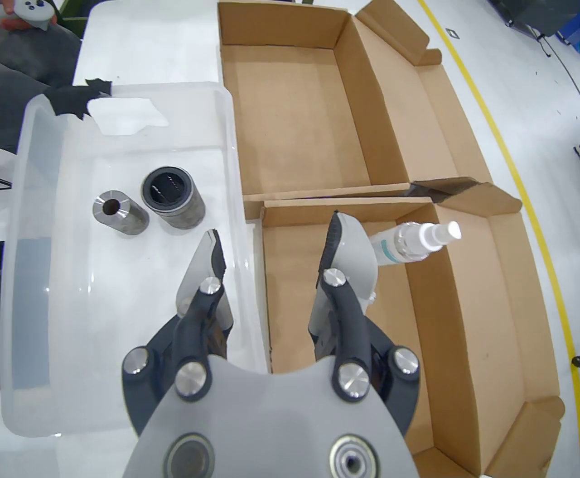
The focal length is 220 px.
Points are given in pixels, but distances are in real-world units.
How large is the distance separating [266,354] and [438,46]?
2.28m

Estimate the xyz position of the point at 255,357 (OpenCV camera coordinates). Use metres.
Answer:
(-0.022, 0.099, 0.166)

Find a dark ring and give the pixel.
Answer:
(172, 189)

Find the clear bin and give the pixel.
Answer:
(227, 136)

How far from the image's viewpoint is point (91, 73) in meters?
0.31

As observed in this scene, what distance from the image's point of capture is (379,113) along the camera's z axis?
29.8 centimetres

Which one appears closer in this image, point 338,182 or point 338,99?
point 338,182

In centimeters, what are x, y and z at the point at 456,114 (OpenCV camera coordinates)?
(34.2, -23.0, 40.4)

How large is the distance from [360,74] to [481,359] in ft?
1.39

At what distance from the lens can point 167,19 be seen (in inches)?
13.85

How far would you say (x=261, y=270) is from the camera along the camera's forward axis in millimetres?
276

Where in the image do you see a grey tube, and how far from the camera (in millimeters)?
[119, 212], 219 millimeters

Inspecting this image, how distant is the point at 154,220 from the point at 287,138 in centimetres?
21.8

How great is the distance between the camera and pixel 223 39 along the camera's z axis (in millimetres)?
341

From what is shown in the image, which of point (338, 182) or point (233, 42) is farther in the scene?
point (233, 42)

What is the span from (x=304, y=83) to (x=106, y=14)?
37.5 centimetres

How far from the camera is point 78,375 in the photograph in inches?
8.67

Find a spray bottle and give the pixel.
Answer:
(407, 242)

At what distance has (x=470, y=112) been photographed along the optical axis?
4.413ft

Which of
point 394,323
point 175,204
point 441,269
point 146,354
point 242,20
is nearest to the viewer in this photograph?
point 146,354

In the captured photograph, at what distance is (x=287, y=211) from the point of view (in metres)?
0.24
